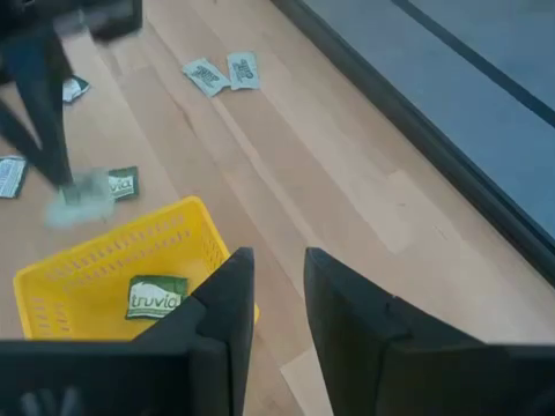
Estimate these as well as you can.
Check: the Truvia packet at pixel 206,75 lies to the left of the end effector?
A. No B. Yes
B.
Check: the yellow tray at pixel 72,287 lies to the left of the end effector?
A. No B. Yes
B.
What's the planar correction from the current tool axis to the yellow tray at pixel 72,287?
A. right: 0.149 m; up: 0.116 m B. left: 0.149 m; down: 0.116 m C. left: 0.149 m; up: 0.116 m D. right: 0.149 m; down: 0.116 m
B.
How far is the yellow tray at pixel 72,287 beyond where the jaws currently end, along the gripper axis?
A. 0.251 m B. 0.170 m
B.
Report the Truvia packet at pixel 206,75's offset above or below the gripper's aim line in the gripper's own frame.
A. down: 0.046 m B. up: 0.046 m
B.
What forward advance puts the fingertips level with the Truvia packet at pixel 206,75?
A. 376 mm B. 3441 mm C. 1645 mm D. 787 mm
A.
